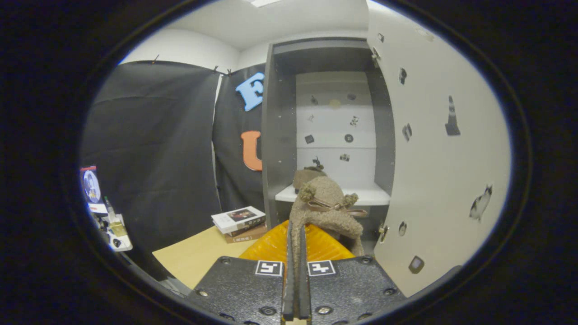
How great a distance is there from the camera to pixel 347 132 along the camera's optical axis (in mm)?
581

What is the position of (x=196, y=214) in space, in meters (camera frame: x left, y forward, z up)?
(0.724, 0.842, -0.431)

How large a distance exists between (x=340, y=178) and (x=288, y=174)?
0.772ft

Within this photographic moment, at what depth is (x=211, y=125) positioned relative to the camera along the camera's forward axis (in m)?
1.001

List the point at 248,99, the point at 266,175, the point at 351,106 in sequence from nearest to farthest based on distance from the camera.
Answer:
1. the point at 266,175
2. the point at 351,106
3. the point at 248,99

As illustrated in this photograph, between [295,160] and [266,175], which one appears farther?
[295,160]

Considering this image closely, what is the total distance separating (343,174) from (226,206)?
937 millimetres

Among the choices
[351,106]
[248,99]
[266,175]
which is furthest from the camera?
[248,99]

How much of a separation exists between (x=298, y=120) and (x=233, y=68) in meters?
1.126

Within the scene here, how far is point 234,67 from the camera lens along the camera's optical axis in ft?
3.420

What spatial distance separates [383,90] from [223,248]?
99.6 cm

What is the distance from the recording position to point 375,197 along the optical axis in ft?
1.251

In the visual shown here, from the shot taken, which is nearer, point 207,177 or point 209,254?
point 209,254

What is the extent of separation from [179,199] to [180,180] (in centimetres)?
15.1

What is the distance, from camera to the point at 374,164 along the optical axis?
556 mm

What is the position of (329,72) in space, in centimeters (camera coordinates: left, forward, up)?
(-18.3, 57.2, 52.3)

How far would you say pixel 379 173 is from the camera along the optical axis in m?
0.503

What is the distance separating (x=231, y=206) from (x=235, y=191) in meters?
0.166

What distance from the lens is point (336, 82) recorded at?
56.9 centimetres

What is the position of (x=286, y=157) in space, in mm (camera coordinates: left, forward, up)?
(26, 532, 28)

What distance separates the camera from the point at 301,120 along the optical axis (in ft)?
2.098

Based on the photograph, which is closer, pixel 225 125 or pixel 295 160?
pixel 295 160

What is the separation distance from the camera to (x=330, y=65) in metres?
0.507
